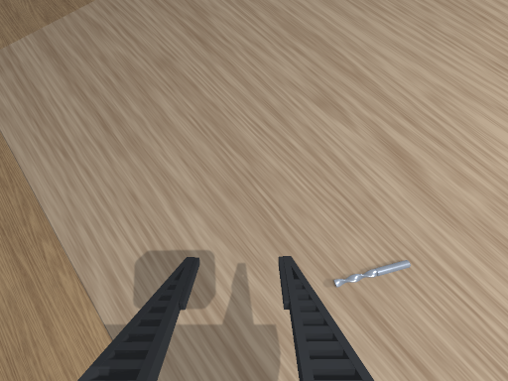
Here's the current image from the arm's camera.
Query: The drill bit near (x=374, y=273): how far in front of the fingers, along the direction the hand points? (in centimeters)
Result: 9.8 cm
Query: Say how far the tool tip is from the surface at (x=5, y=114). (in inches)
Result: 15.9 in
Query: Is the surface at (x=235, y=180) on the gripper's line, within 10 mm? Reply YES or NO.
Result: NO
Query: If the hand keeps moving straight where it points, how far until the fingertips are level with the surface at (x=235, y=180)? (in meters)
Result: 0.173 m
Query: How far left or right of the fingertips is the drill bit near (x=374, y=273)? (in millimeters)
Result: 119 mm to the right
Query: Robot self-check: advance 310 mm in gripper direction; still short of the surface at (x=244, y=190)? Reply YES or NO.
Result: NO
